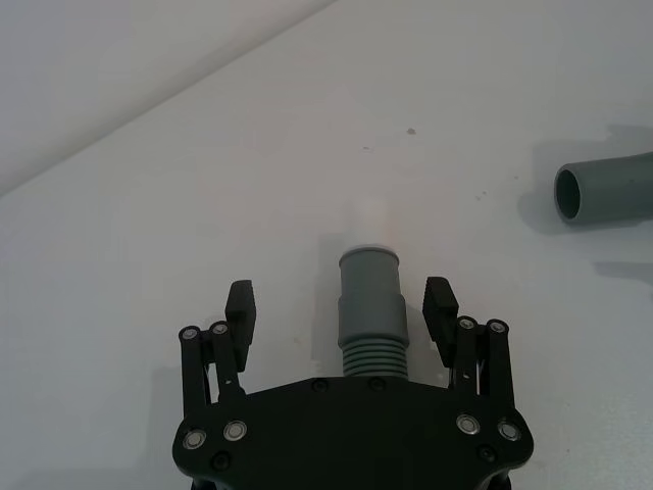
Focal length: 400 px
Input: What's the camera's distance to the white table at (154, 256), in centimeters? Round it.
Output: 25 cm
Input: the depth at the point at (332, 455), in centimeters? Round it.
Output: 9 cm
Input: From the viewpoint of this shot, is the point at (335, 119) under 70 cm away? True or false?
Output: true
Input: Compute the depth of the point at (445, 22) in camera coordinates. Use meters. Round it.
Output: 0.33 m
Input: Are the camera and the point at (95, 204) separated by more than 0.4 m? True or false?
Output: false
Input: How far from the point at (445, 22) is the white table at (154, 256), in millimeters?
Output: 291 mm
